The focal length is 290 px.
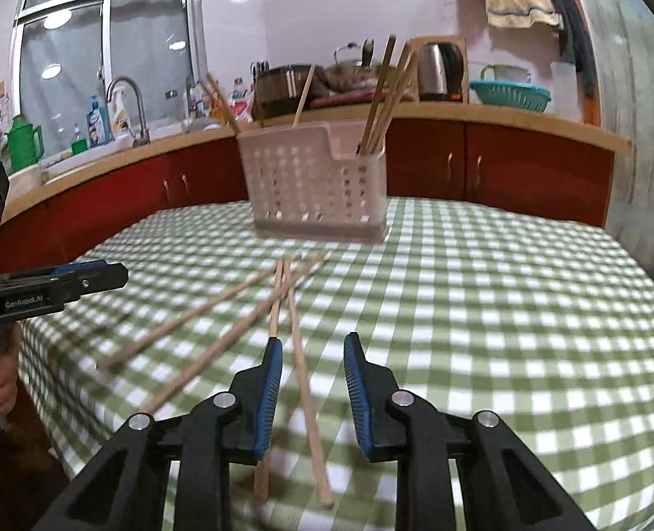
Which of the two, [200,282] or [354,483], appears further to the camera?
[200,282]

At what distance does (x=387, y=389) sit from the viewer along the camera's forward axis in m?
0.088

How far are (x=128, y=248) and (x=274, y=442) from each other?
0.473 m

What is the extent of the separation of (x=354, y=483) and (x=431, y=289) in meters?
0.181

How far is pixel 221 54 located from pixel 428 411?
1.814 meters

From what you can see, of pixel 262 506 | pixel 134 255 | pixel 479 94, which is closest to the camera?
pixel 262 506

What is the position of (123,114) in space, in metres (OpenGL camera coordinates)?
(-0.976, 0.755, -0.988)

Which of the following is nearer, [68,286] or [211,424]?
[211,424]

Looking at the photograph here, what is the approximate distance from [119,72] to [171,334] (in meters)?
1.658

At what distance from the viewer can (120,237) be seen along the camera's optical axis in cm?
51.0

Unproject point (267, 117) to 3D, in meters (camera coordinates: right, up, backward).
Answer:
(-0.242, 0.626, -1.079)

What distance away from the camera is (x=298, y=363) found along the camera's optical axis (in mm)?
182

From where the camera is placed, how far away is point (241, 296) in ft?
0.868

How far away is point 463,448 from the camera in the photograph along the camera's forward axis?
63mm

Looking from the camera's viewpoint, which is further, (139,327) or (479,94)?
(479,94)

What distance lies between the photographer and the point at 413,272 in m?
0.277

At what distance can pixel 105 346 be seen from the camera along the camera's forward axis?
202 millimetres

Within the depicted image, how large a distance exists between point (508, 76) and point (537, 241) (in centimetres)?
74.9

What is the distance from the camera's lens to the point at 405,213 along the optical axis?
439 millimetres

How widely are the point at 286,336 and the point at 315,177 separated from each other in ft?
0.634

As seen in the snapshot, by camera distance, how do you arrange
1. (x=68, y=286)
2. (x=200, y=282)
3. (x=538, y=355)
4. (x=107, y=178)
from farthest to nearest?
(x=107, y=178), (x=200, y=282), (x=538, y=355), (x=68, y=286)

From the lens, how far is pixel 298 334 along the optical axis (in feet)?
0.679

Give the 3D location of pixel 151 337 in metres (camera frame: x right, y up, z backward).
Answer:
(-0.153, -0.063, -0.212)
